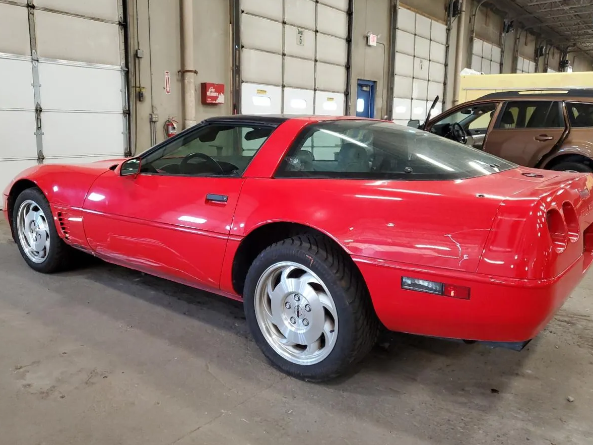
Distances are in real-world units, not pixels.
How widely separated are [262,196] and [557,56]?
3104cm

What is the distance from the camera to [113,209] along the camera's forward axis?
9.58 ft

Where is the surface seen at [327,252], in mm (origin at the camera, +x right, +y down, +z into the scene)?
(133, 130, 2046)

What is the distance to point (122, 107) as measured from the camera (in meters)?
7.85

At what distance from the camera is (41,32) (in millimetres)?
6760

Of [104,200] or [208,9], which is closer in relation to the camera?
[104,200]

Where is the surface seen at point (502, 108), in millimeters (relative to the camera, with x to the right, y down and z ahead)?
(2816, -1556, 6431)

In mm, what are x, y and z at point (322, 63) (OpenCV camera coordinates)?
(630, -3827, 11325)

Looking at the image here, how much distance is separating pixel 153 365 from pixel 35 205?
1.97m

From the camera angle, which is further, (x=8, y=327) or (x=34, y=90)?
(x=34, y=90)

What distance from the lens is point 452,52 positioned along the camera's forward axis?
627 inches

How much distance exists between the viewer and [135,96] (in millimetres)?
7958

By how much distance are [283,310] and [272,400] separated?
41cm

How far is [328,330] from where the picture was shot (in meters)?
2.11

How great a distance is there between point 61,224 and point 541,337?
124 inches

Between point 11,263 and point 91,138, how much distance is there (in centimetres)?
419

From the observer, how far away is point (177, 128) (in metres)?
8.55

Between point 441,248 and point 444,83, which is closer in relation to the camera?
point 441,248

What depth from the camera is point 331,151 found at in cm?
242

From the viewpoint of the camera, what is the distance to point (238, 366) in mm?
2309

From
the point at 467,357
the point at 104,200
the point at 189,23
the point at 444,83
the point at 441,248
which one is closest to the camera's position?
the point at 441,248

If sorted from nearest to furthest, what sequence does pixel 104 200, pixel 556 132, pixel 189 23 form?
pixel 104 200 → pixel 556 132 → pixel 189 23

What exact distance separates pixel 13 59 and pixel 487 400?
718 centimetres
